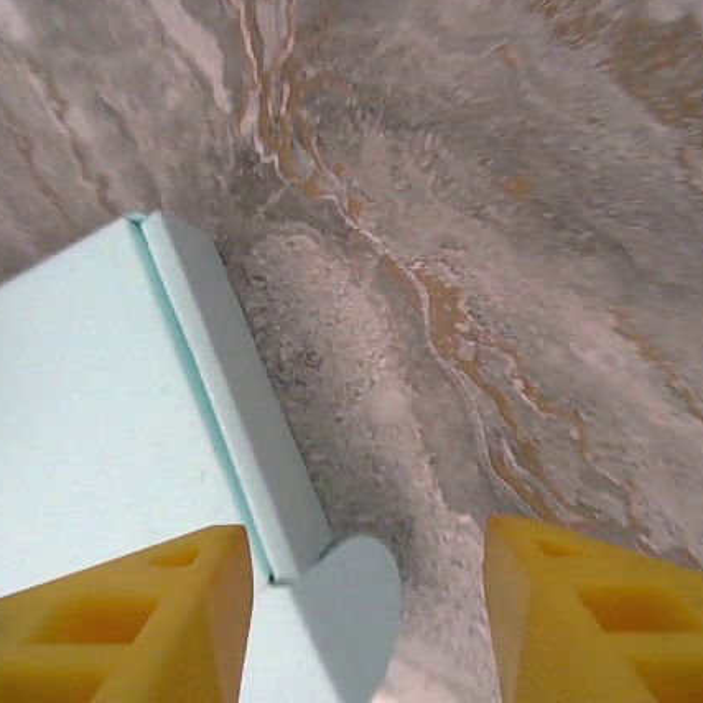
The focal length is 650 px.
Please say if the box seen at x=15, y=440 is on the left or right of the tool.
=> Left
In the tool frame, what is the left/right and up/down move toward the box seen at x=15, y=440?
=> Left by 94 mm / down by 34 mm
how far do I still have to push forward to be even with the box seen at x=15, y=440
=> ~72 mm
